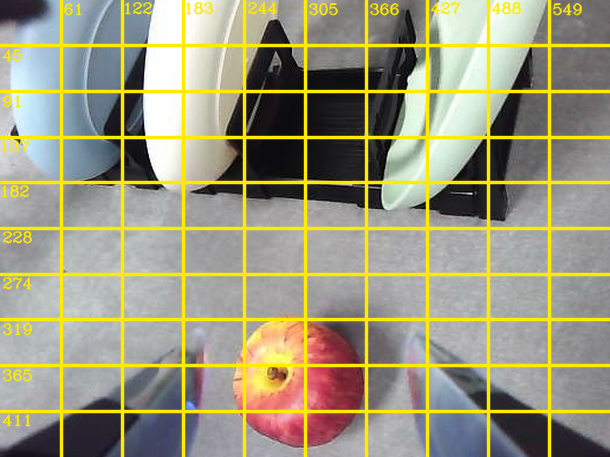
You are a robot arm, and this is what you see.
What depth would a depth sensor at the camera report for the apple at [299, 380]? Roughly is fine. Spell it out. Two hundred seventy-three millimetres.
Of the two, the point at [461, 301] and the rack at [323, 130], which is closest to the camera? The point at [461, 301].
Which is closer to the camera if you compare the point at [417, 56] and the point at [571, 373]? The point at [571, 373].
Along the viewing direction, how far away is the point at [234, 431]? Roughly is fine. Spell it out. Three hundred forty-five millimetres.
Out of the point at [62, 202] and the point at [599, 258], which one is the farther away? The point at [62, 202].
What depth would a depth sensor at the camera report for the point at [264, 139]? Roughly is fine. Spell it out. Four hundred thirteen millimetres.
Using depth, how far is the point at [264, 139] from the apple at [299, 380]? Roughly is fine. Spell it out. Two hundred five millimetres.
